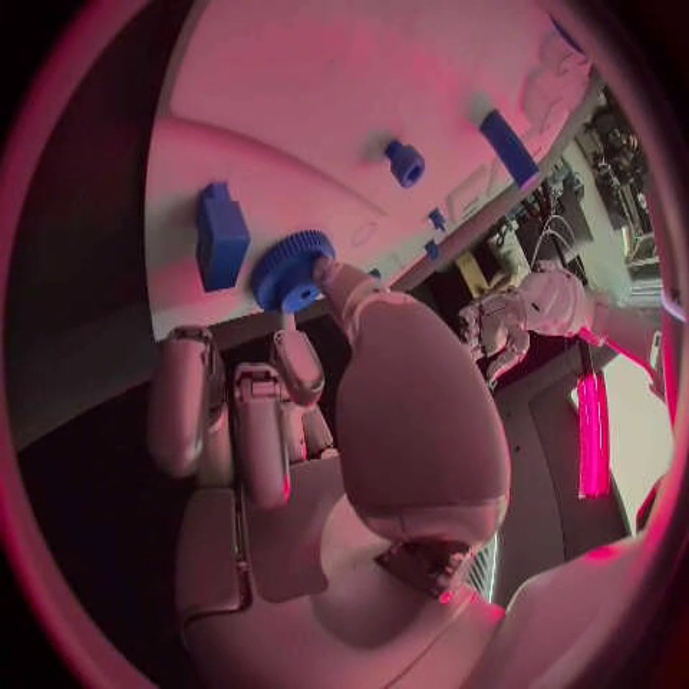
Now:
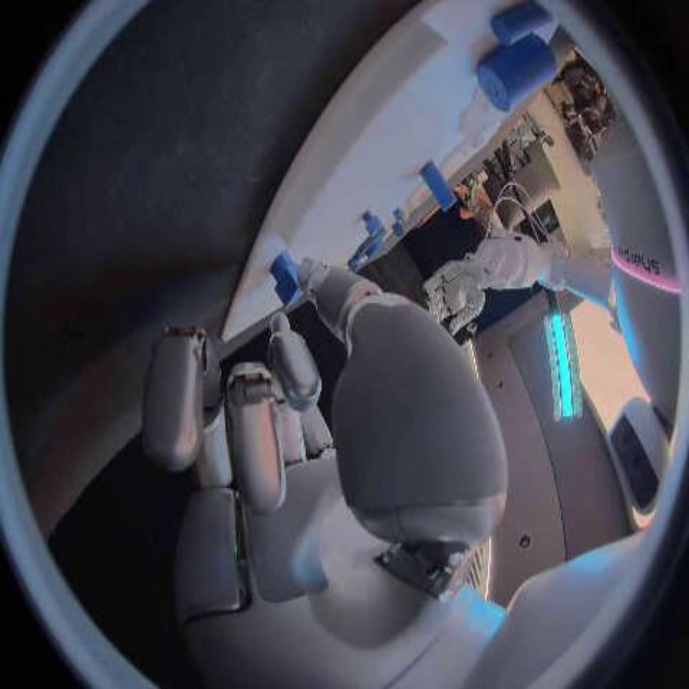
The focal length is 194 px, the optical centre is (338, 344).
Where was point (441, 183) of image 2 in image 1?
[512, 142]
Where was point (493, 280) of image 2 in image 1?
[539, 321]
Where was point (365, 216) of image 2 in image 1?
[401, 148]
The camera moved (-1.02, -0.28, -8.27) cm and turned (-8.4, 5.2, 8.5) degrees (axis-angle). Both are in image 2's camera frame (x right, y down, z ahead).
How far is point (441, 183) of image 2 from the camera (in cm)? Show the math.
In image 1: (512, 142)
Lens distortion: too large to triangulate
Depth ≈ 13.7 cm
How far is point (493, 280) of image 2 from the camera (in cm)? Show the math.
In image 1: (539, 321)
Lens distortion: too large to triangulate
Depth ≈ 31.6 cm
